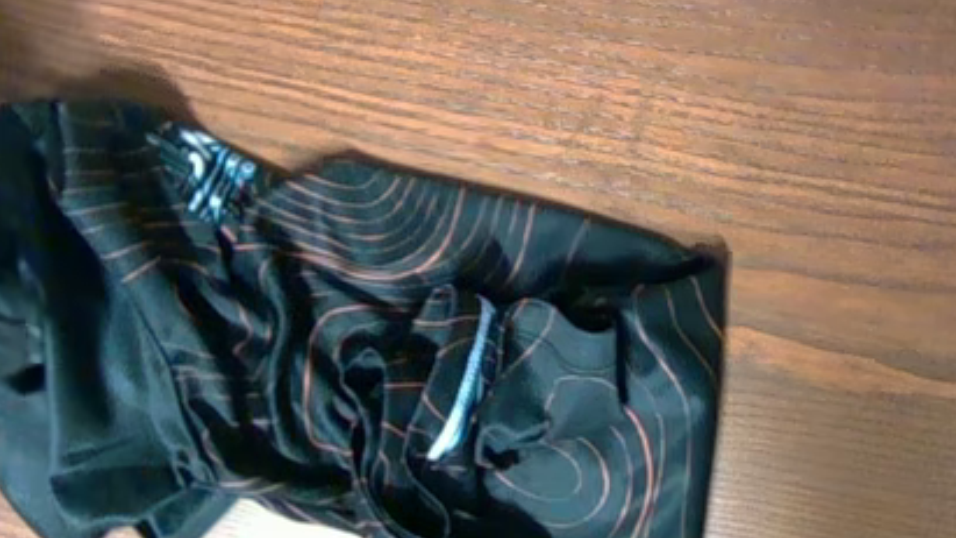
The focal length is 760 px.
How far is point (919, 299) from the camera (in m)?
0.319
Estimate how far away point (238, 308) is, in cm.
33.1
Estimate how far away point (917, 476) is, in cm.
33.4
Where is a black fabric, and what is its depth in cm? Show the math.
Location: (280, 315)
Opposite edges: (32, 322), (707, 482)
Span in pixels = sqrt((707 - 32)**2 + (482 - 322)**2) = 694 px
Actual span ~ 29.5 cm
Distance = focal length * actual span / span in pixels = 760 * 29.5 / 694 = 32.3 cm
